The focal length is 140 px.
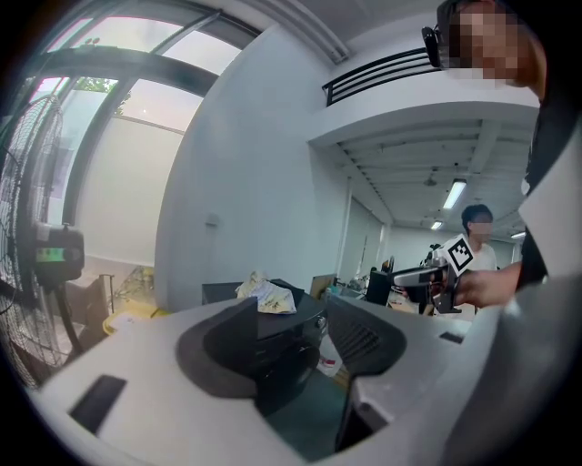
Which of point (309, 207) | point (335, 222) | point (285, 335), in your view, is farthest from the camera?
point (335, 222)

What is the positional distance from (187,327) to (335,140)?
71.91 inches

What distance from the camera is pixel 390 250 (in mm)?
4706

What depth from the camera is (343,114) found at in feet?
3.775

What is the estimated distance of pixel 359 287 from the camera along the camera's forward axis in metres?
3.272

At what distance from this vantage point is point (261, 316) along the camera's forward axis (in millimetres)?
549

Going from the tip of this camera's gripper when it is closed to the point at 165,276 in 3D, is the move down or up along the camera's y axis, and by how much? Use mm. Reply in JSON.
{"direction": "down", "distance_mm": 257}

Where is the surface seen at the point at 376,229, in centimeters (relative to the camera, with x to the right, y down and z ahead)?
(294.1, -7.4, 429.6)

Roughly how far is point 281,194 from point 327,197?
833 mm

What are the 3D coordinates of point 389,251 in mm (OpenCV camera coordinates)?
(3913, 783, 4722)

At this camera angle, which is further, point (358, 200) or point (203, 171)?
point (358, 200)

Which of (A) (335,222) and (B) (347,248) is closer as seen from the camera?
(A) (335,222)

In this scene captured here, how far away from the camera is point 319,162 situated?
1.691 m

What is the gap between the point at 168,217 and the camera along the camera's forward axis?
73.3 cm

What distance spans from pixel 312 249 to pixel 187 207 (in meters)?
1.425

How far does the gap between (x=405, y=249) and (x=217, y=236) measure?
5.998m

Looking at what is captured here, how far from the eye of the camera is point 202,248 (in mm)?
907

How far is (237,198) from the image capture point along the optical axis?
1.052 meters

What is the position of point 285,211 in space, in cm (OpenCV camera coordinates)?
(-6.1, -20.8, 138.6)

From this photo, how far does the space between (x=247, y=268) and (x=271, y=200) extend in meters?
0.664

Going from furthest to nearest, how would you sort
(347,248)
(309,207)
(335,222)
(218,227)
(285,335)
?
1. (347,248)
2. (335,222)
3. (309,207)
4. (218,227)
5. (285,335)

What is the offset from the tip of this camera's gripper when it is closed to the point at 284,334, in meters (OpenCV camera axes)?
(-0.035, 0.361, 0.366)

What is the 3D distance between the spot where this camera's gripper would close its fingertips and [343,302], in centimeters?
4.0

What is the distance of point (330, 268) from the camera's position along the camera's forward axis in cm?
213.2

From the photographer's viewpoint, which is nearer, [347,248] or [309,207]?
[309,207]

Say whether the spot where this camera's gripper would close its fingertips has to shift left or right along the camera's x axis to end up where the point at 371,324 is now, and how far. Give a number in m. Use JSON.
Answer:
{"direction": "right", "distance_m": 0.031}

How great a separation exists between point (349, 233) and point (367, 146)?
5.888ft
